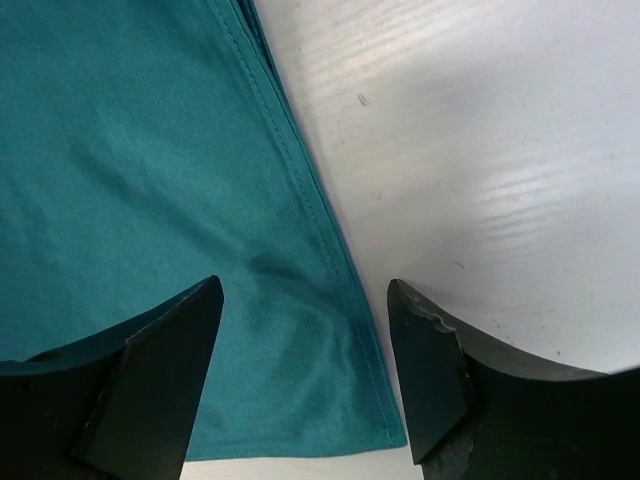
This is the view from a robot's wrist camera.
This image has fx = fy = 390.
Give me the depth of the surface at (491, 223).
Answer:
13.3 cm
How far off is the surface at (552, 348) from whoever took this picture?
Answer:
14.5 cm
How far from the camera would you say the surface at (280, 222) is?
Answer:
15.1 cm
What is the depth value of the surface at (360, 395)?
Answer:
17.3 cm
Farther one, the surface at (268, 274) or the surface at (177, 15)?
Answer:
The surface at (268, 274)
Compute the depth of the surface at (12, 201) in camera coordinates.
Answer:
17.5 cm
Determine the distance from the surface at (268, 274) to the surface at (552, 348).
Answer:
11.2 cm
